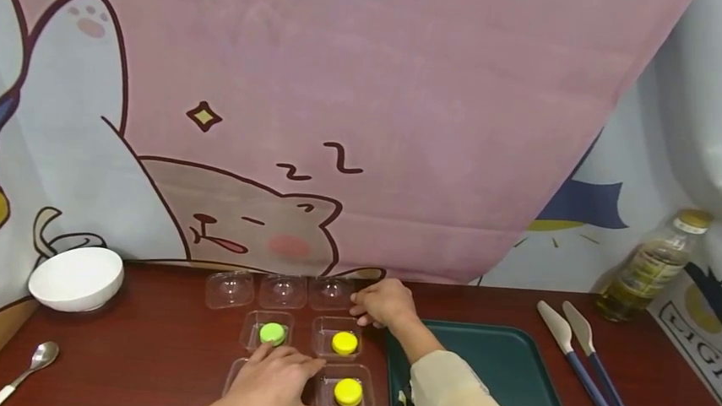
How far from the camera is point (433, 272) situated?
2.107ft

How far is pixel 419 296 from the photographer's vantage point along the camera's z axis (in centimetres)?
77.5

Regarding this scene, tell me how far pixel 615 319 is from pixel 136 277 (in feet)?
2.636

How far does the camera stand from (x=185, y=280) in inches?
25.30

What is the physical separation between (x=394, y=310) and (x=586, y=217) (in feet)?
1.019

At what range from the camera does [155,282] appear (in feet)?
2.064

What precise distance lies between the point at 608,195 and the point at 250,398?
0.523 m

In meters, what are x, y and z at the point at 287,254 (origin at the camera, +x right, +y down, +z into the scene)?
(-0.115, 0.089, 0.610)

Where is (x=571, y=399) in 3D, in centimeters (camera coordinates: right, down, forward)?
(27.5, 28.5, 52.7)

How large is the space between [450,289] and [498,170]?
37.4 cm

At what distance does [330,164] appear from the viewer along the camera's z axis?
0.485 metres

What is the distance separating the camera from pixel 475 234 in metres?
0.561

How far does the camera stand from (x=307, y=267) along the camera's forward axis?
64.4cm

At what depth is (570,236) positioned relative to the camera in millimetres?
647

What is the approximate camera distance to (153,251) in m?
0.639

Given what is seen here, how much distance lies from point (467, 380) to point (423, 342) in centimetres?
6.7

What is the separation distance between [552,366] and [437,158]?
382 mm

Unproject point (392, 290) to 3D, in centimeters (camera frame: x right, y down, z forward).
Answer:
(4.3, 13.6, 55.2)
